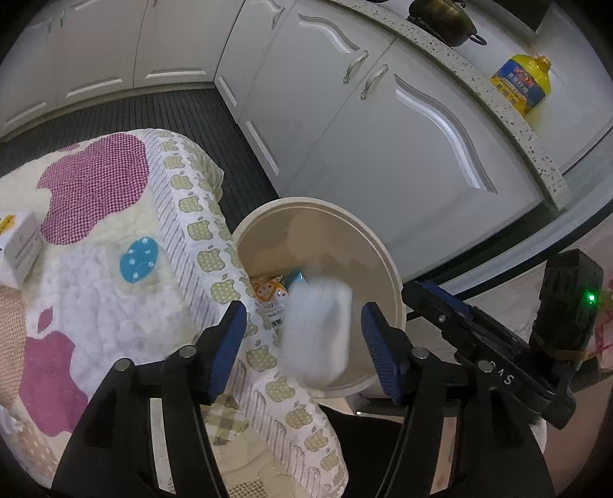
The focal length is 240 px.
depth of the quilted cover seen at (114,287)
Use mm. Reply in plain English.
The distance from the camera to the quilted cover seen at (114,287) comes out to 122mm.
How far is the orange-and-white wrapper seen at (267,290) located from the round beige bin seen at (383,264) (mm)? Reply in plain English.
Straight-line distance, the orange-and-white wrapper seen at (267,290) to the round beige bin seen at (383,264): 236mm.
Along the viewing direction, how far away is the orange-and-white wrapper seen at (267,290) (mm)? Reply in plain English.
Relative to the camera, the orange-and-white wrapper seen at (267,290) sits at a depth of 473mm.
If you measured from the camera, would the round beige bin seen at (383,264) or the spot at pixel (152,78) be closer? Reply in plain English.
Comparing the round beige bin seen at (383,264) and the spot at pixel (152,78), the smaller distance from the camera belongs to the round beige bin seen at (383,264).
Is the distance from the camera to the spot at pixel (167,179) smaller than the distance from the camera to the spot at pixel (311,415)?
no
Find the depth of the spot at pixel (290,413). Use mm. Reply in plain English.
Looking through the camera, the spot at pixel (290,413) is about 138mm away.
